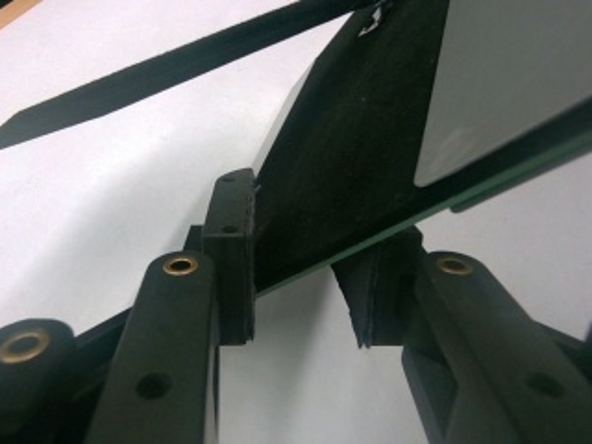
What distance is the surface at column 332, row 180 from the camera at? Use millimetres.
95 mm
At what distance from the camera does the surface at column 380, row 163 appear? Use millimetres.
84 mm
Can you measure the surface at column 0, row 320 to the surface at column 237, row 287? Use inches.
5.8 in
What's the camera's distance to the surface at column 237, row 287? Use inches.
3.3 in
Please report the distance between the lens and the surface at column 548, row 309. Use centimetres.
15.3 cm
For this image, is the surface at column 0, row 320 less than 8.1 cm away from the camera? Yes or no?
No
